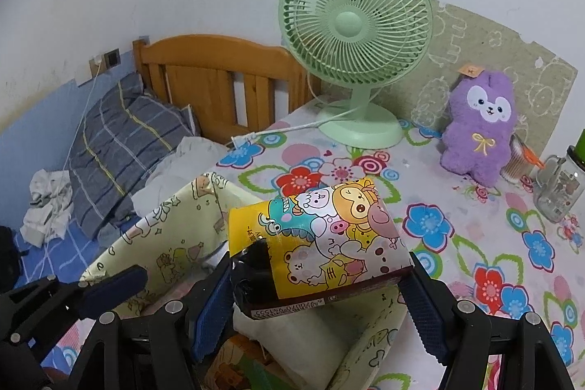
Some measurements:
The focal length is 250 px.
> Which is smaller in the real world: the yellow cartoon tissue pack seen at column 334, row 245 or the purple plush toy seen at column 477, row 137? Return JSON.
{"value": "yellow cartoon tissue pack"}
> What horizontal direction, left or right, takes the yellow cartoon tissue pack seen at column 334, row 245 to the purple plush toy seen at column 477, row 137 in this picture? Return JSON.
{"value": "right"}
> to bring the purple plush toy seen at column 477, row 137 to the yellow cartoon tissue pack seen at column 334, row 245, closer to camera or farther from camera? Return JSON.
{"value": "closer"}
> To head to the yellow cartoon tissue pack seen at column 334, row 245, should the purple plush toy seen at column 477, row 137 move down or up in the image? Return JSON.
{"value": "down"}
